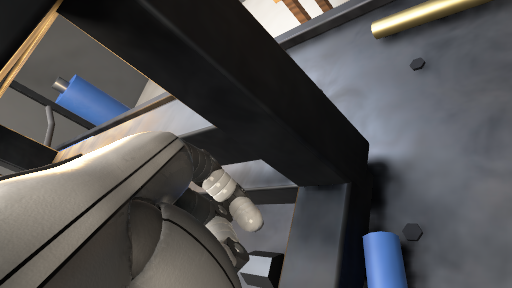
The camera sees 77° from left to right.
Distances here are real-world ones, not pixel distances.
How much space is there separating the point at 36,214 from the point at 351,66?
1.394ft

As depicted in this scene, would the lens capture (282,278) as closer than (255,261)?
Yes

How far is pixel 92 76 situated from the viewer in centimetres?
380.7

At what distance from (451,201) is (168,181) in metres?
0.25

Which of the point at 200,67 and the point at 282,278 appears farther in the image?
the point at 282,278

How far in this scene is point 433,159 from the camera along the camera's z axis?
0.962ft

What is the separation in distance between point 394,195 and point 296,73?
0.15 m

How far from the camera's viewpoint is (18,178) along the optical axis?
0.07 metres

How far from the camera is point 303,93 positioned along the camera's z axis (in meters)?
0.26

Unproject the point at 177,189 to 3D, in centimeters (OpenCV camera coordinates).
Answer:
(-2.7, 1.6, 11.2)

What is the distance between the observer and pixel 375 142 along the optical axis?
1.131 feet

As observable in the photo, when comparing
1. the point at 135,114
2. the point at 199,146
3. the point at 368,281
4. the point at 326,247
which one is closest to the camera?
the point at 368,281

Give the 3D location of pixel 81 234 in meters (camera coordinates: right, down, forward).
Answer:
(-0.034, 0.018, 0.063)

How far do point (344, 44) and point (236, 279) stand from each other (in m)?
0.44

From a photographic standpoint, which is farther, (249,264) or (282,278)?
(249,264)

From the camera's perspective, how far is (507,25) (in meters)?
0.31

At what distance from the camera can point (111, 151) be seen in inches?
3.82

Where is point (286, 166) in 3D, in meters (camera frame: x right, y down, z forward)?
(0.028, 0.020, 0.293)

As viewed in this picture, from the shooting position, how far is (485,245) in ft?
0.77

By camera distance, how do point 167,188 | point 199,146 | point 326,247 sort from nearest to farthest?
point 167,188, point 326,247, point 199,146

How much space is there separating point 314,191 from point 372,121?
4.50 inches

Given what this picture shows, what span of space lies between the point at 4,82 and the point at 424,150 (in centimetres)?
39.0

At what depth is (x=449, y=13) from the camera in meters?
0.35
